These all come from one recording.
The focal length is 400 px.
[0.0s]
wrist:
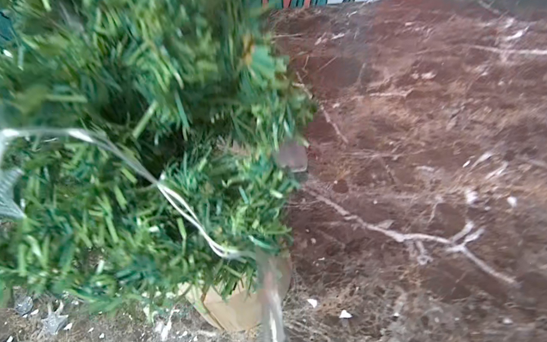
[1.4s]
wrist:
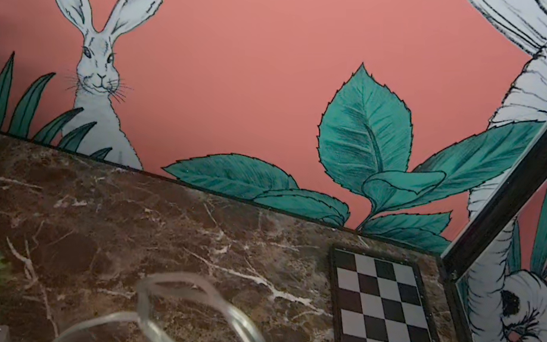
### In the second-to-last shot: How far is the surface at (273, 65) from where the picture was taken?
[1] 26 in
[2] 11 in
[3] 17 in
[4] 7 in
[4] 7 in

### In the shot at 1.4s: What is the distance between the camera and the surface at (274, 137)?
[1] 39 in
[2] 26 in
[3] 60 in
[2] 26 in

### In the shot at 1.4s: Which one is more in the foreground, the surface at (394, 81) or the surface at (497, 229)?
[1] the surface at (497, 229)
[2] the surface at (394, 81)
[2] the surface at (394, 81)

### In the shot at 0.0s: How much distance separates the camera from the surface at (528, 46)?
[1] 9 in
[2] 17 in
[2] 17 in

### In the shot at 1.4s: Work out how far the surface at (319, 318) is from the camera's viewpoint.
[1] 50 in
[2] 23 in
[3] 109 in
[2] 23 in

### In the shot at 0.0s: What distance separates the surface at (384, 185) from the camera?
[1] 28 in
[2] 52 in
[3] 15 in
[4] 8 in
[3] 15 in

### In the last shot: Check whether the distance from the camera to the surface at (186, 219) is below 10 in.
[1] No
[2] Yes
[1] No

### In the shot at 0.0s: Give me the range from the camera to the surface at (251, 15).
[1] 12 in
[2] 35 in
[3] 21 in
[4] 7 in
[4] 7 in

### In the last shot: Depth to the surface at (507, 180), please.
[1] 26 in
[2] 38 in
[1] 26 in

